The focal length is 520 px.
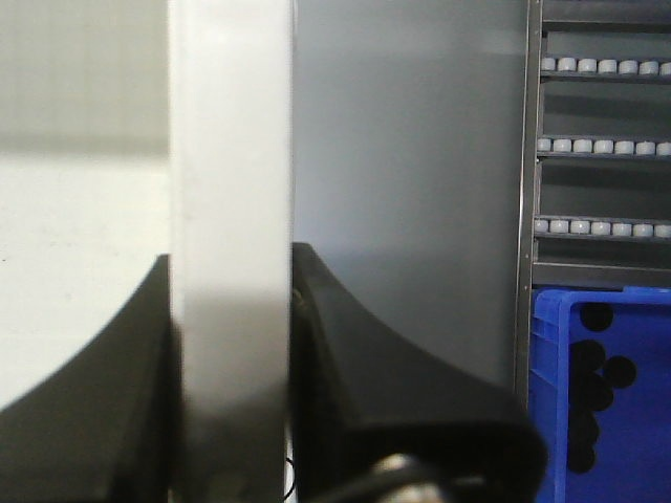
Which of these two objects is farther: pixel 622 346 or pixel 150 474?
pixel 622 346

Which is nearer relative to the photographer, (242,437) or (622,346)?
(242,437)

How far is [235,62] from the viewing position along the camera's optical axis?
0.270 feet

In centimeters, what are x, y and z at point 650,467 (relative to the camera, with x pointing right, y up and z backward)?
(55.3, -41.0, -91.2)

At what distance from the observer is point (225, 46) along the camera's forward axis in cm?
8.2

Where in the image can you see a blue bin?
(597,398)

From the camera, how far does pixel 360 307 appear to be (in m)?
0.09

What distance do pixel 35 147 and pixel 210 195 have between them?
0.25 metres

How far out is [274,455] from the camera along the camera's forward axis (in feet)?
0.29

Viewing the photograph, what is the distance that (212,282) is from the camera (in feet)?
0.27

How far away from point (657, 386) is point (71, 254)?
962mm

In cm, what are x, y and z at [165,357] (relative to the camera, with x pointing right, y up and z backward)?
(-2.5, -1.8, -7.7)

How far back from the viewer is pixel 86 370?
0.07 metres

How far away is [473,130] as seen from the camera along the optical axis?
3.238ft

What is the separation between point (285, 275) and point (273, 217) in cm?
1.0

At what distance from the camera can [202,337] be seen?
8.2 cm

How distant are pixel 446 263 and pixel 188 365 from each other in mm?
931

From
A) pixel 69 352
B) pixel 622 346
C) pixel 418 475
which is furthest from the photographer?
pixel 622 346

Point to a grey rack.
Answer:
(597,146)
